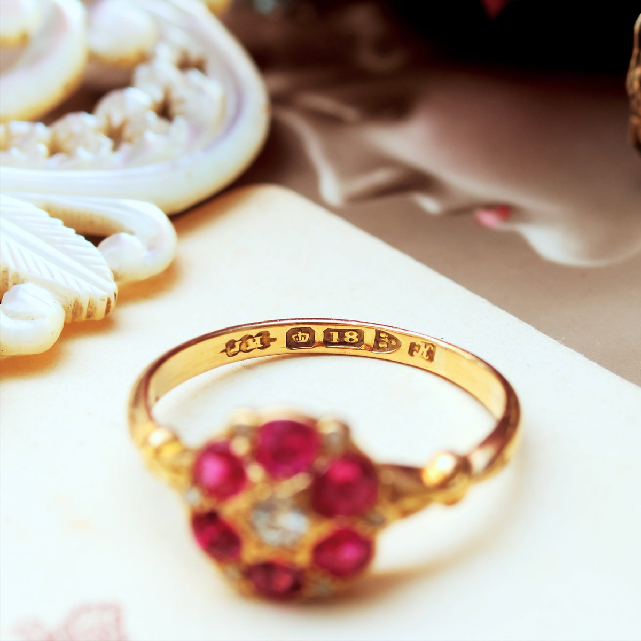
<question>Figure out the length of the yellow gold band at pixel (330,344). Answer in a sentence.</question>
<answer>The real-world length of the yellow gold band at pixel (330,344) comes to approximately 0.024 m.</answer>
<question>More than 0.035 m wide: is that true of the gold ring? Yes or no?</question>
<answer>no</answer>
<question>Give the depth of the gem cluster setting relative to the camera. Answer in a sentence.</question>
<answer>In camera coordinates, the gem cluster setting has a depth of 0.053 m.</answer>
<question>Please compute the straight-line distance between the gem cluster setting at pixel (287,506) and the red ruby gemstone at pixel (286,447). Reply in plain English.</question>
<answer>Straight-line distance, the gem cluster setting at pixel (287,506) to the red ruby gemstone at pixel (286,447): 0.003 m.</answer>
